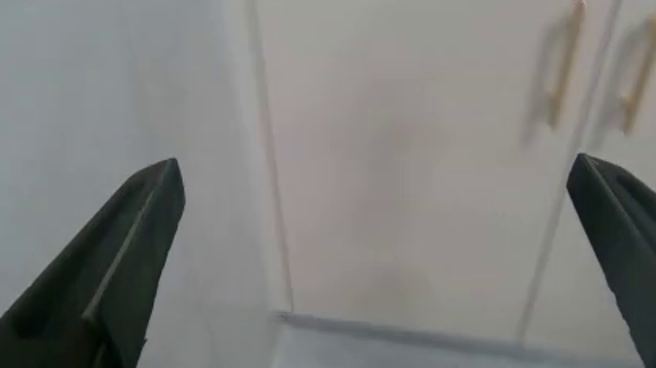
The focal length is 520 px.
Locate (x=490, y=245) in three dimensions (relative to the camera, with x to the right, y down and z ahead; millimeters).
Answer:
(243, 92, 776)

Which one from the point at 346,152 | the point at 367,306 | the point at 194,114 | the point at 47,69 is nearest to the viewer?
the point at 47,69

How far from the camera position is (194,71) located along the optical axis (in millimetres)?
596

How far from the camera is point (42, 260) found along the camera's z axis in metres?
0.383

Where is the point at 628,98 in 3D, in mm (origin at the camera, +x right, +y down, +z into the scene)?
(353, -101, 605)

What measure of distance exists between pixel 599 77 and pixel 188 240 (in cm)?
51.2

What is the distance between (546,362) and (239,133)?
738 millimetres

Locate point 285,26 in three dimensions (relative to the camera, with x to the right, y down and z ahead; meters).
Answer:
(-0.052, -0.193, 0.643)

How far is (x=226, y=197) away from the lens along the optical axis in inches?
27.66

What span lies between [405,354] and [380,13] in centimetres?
68.4

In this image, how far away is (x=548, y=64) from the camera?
1.975ft

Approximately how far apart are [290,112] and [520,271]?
1.396ft

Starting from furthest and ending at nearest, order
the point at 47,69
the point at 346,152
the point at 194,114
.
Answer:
the point at 346,152 → the point at 194,114 → the point at 47,69

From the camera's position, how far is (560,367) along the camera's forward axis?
988 millimetres

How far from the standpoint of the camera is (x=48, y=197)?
1.264ft

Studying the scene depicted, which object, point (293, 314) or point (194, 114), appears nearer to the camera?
point (194, 114)

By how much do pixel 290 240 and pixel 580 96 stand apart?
0.477 metres

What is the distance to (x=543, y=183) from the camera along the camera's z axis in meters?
0.695

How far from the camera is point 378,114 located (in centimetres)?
68.5

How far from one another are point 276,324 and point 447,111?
55.3 centimetres

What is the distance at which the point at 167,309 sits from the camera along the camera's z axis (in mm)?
573

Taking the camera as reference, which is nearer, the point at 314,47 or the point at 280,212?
the point at 314,47

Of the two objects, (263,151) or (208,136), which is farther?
(263,151)
